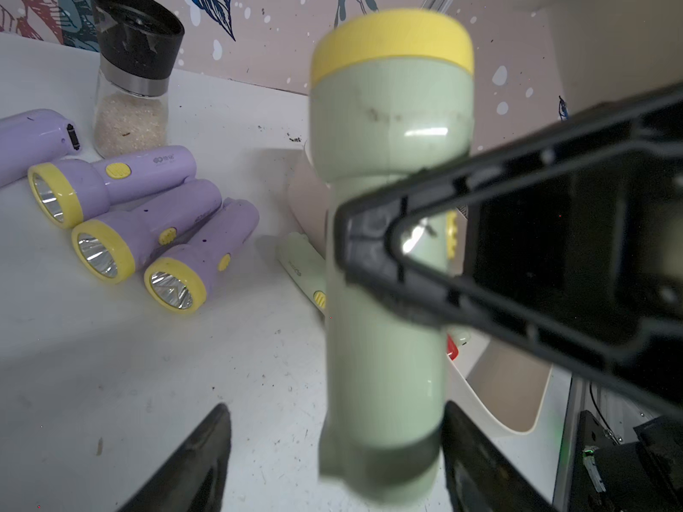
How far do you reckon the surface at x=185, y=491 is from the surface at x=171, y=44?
278 mm
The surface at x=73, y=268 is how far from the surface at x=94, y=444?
118 mm
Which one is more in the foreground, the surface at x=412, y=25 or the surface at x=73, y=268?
the surface at x=412, y=25
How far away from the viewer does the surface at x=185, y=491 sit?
67 mm
